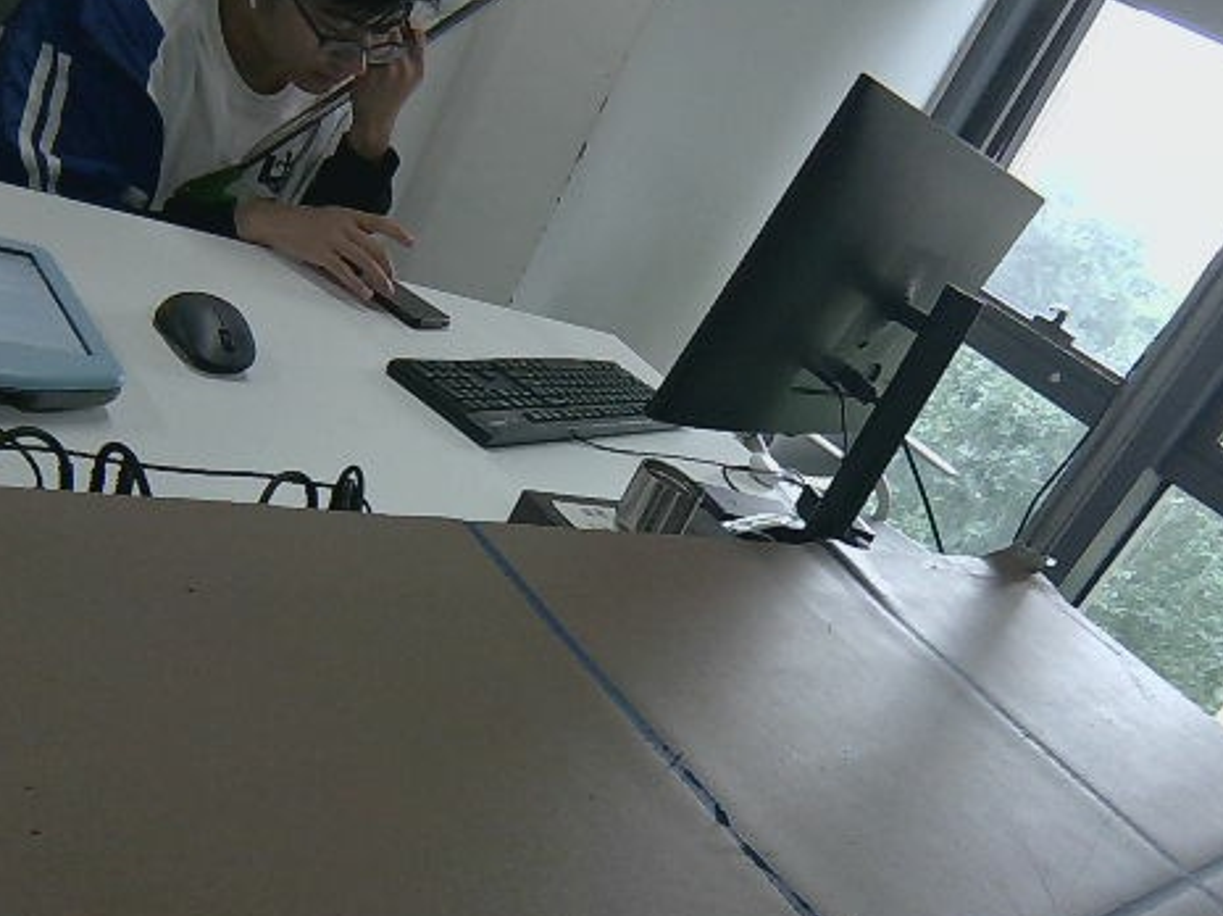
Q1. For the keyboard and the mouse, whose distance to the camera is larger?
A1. keyboard

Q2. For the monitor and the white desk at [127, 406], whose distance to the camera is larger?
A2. monitor

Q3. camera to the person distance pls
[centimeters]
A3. 128.5

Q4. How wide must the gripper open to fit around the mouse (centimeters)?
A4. 8.8

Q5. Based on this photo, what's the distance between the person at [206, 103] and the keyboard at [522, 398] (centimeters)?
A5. 45.5

